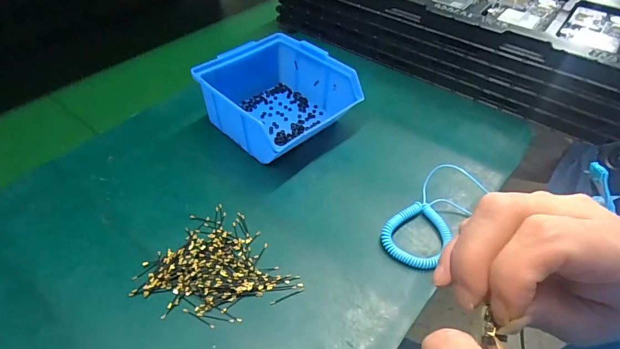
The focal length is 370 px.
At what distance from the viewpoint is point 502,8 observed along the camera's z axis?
0.458 metres

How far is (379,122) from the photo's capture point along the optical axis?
41.5 cm

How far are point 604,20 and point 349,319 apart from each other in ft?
1.526

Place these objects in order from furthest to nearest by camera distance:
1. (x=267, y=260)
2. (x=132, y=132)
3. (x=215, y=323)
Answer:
(x=132, y=132), (x=267, y=260), (x=215, y=323)

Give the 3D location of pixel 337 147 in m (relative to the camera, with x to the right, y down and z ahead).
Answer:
(0.029, -0.028, 0.390)

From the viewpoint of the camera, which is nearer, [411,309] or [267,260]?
[411,309]

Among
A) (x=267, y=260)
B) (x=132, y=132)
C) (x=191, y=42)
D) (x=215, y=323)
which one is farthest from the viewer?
(x=191, y=42)

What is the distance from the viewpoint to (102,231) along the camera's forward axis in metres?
0.319

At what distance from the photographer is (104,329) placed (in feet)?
0.865

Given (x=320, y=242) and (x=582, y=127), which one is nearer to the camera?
(x=320, y=242)

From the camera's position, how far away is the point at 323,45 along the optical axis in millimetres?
539

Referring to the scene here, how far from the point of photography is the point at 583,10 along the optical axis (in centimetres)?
45.2

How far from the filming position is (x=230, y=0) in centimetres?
84.0

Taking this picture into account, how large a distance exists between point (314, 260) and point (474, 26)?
316 mm

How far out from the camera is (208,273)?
0.289 metres

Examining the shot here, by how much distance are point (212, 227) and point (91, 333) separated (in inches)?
4.44

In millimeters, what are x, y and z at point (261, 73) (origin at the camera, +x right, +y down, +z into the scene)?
(-57, -118, 436)

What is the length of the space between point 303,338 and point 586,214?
0.623ft

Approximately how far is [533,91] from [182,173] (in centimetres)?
38.1

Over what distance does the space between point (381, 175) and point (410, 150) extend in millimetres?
49

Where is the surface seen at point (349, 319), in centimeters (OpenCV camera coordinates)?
(2.9, 10.4, 26.9)

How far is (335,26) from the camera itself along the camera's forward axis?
51.3 centimetres

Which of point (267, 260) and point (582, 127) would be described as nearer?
point (267, 260)
